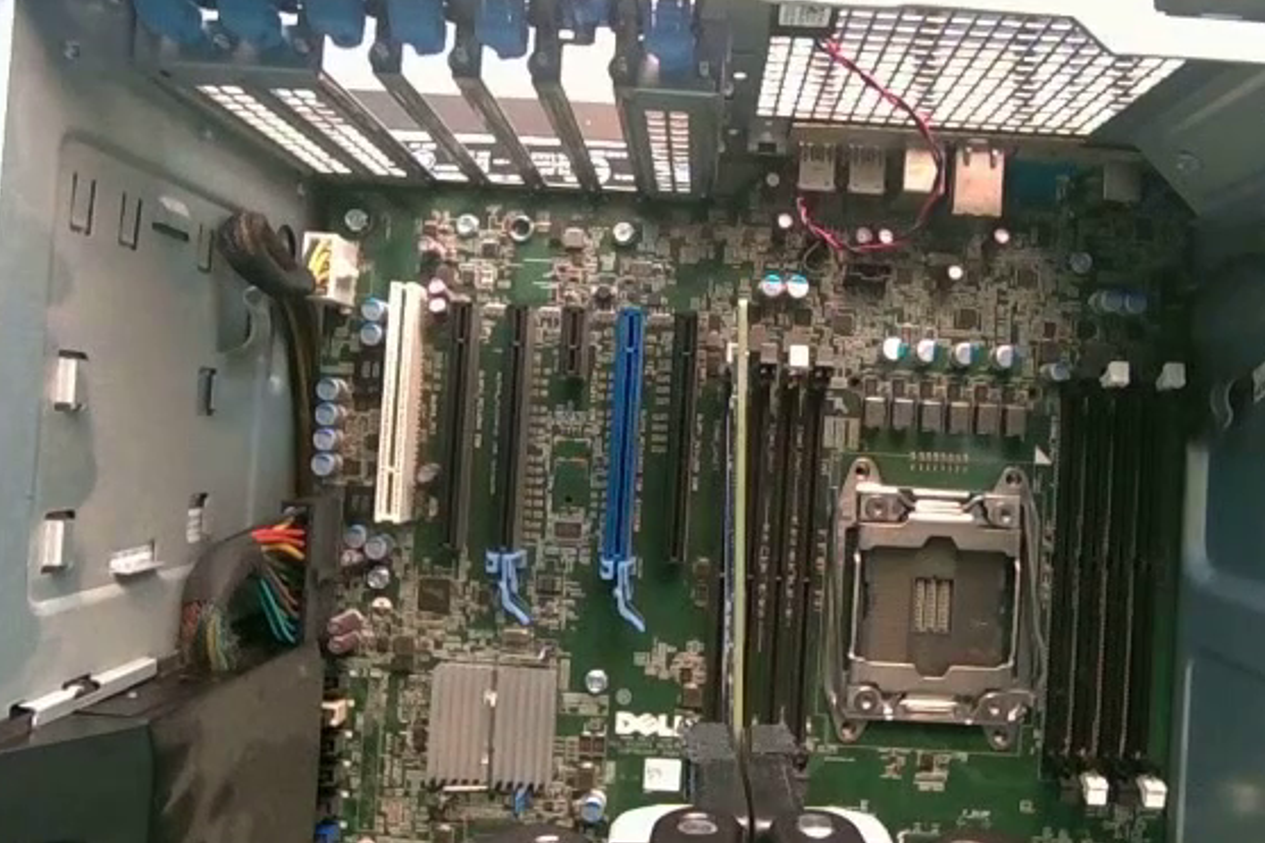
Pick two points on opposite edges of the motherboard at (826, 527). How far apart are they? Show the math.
Actual span ~ 29.7 cm
Edge pixels: (346, 530), (1155, 525)
Apparent span = sqrt((1155 - 346)**2 + (530 - 525)**2) = 809 px
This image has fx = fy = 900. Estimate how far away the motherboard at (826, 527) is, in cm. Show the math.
Depth = focal length * actual span / apparent span = 900 * 29.7 / 809 = 33.0 cm
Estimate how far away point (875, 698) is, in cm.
32.2
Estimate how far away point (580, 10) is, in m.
0.218
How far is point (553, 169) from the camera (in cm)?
30.7
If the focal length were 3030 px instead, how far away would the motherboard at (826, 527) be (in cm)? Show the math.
Depth = focal length * actual span / apparent span = 3030 * 29.7 / 809 = 111.2 cm
